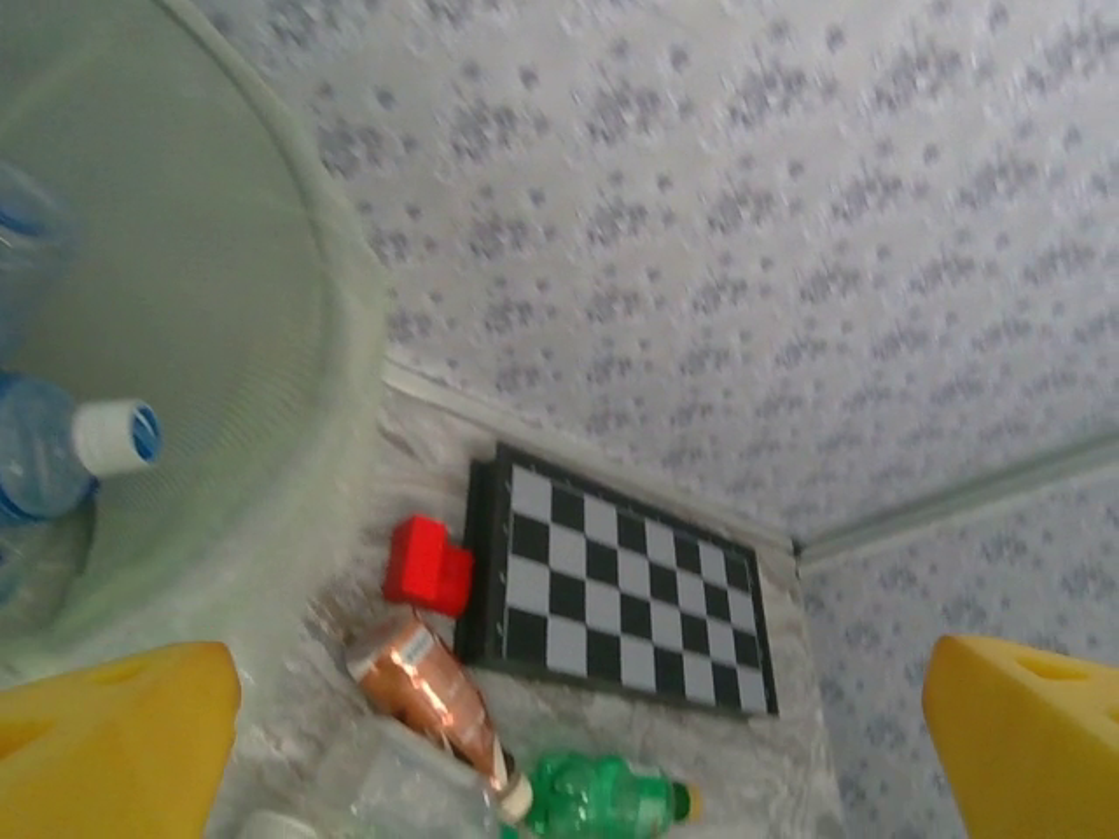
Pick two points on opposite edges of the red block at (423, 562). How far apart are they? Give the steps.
Real span ≈ 6.5 cm
Endpoints: (390, 554), (471, 574)
Span in the image = √((471 − 390)² + (574 − 554)²) = 83 px
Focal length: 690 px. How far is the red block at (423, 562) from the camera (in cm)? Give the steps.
Depth = focal length × real span ÷ span in the image = 690 × 6.5 ÷ 83 = 54.0 cm
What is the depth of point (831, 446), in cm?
76.2
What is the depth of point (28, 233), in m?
0.282
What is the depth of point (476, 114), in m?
0.419
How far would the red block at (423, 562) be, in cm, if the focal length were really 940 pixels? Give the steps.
Depth = focal length × real span ÷ span in the image = 940 × 6.5 ÷ 83 = 73.6 cm
